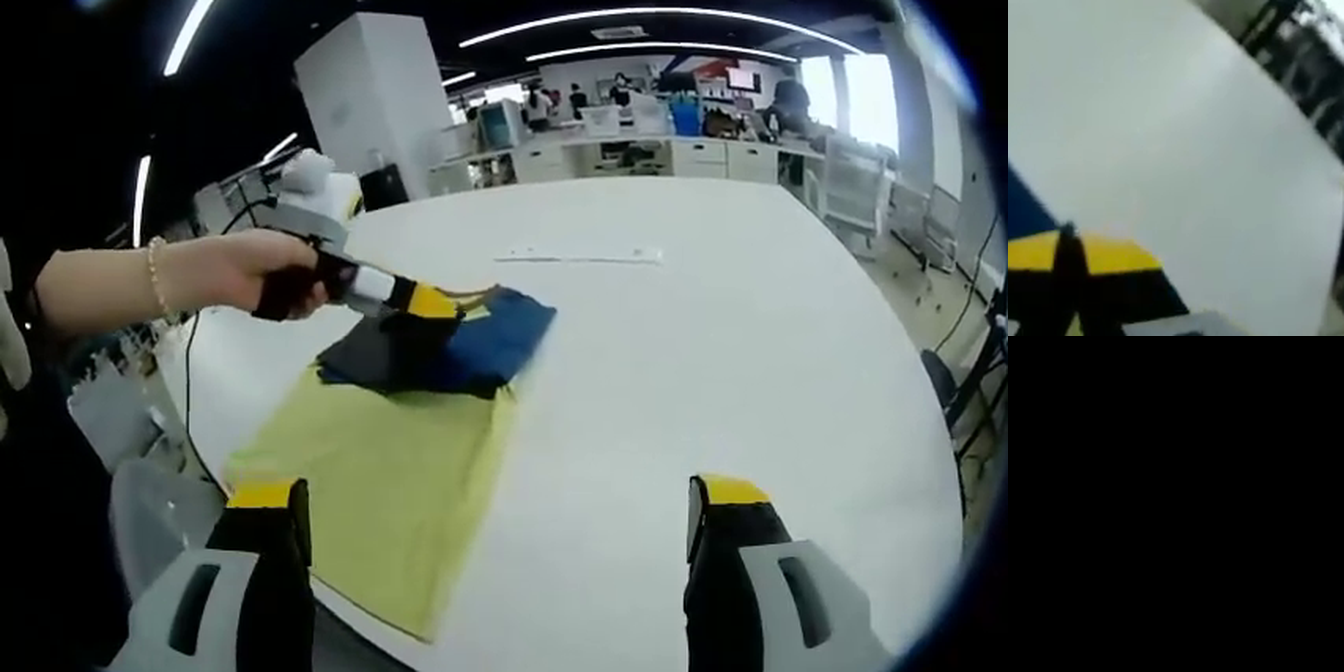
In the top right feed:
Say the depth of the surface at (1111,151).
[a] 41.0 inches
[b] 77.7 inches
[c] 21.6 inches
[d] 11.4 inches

d

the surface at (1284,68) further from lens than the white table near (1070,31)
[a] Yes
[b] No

a

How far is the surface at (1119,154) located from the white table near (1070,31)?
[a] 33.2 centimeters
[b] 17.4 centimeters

b

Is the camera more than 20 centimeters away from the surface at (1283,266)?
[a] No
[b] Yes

b

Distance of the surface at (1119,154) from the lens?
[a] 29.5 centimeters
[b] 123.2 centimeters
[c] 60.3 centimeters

a

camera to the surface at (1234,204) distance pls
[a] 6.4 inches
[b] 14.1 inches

b

